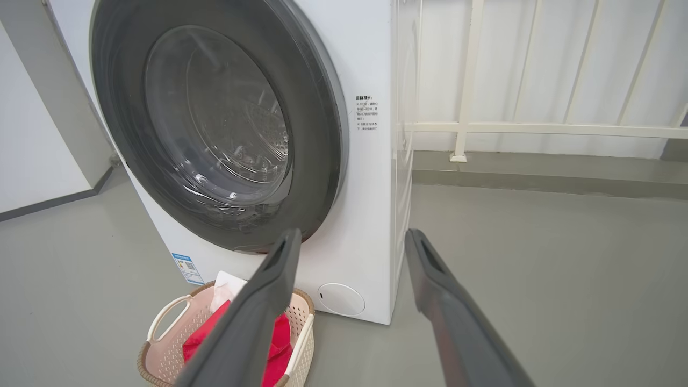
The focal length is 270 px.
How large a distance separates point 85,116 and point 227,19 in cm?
214.1

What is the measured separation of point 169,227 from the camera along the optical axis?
0.668 metres

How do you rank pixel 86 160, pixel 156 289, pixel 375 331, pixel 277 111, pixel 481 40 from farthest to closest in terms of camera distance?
pixel 86 160 → pixel 481 40 → pixel 156 289 → pixel 375 331 → pixel 277 111

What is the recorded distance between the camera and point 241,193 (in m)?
0.572

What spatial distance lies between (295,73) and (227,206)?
32.3 centimetres

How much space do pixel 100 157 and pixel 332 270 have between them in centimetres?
211.6

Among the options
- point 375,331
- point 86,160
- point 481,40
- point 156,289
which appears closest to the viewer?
point 375,331

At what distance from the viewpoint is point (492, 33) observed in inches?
40.20

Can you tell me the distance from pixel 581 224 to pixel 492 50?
0.756m

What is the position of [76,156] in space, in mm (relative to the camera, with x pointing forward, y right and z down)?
(1486, -1548, -343)

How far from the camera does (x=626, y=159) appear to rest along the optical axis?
1.115m

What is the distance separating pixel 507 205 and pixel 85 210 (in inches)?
82.06

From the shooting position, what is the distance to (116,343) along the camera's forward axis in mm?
663

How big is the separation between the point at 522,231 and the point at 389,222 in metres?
0.683

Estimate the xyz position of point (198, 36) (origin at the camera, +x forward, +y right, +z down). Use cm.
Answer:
(41.4, -23.0, -28.5)

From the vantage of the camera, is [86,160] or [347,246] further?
[86,160]

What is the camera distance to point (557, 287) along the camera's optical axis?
2.221ft

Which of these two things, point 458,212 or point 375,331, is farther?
point 458,212

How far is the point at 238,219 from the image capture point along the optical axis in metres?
0.529

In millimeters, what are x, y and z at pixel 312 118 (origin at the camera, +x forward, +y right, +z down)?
(357, -41, -130)

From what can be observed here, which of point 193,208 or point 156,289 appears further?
point 156,289

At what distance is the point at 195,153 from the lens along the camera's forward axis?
58.0cm

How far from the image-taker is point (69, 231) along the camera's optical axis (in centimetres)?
120.9
